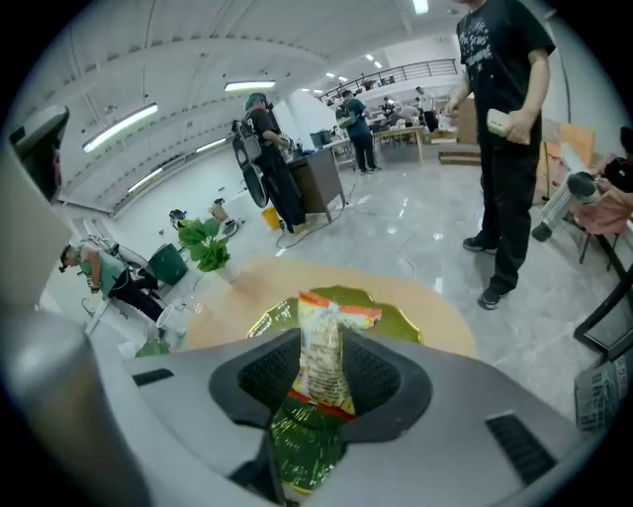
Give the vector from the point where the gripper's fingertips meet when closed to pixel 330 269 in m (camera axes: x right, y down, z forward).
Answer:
(0.047, -0.008, 0.368)

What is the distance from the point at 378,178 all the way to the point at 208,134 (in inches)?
207.24

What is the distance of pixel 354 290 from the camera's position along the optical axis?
384 mm

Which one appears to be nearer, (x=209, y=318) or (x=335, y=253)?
(x=209, y=318)

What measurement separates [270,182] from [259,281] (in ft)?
3.956

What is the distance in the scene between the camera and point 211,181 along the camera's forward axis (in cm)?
478.4

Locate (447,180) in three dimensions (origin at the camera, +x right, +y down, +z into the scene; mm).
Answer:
(1809, -1052, 1582)

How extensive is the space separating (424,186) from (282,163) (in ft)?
5.880

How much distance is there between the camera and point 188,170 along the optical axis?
13.142 feet

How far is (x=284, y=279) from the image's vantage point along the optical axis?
0.517 metres

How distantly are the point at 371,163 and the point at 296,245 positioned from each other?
8.054 feet

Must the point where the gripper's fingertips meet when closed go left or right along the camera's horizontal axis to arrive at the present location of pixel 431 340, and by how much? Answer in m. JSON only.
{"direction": "right", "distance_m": 0.228}

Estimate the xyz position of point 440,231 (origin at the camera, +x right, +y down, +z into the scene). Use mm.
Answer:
(998, -201, 1017)

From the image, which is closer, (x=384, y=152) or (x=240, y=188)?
(x=384, y=152)

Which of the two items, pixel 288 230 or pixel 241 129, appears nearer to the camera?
pixel 241 129

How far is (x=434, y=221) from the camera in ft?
3.687

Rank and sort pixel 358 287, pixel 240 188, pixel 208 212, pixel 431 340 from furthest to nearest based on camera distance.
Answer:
pixel 240 188 > pixel 208 212 > pixel 358 287 > pixel 431 340

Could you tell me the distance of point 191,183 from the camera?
4249 millimetres

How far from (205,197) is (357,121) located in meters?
5.761

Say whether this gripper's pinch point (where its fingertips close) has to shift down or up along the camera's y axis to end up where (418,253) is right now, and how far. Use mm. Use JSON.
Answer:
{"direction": "up", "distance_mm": 66}

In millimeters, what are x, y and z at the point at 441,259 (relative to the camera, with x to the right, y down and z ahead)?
(829, 28, 842)

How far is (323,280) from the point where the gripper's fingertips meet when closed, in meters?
0.345

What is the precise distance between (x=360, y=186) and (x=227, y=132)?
520.5 cm

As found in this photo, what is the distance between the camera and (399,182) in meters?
1.973

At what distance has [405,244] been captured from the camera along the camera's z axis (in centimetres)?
106.7

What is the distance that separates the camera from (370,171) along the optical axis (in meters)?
2.820

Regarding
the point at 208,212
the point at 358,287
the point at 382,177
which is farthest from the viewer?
the point at 208,212
